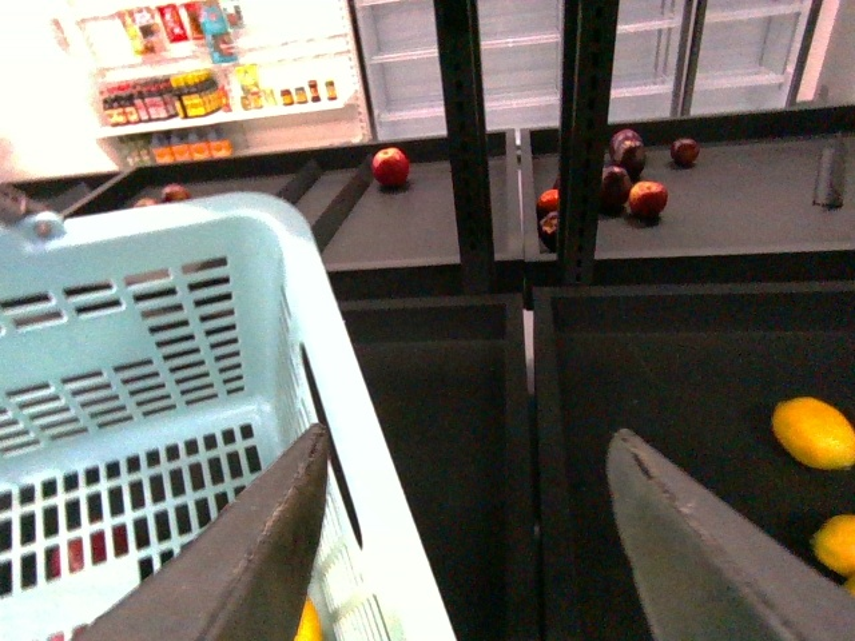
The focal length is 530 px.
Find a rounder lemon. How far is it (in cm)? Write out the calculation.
Location: (832, 541)
Endpoints: (833, 517), (833, 570)
Apparent size = 570 - 517 = 53 px
Actual size ≈ 4.7 cm
Distance from the camera = focal length · actual size / apparent size = 530 · 4.7 / 53 = 47.0 cm
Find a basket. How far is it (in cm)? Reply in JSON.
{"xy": [167, 334], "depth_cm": 33.1}
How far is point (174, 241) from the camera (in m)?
0.292
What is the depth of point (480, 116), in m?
0.703
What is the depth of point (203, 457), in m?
0.390
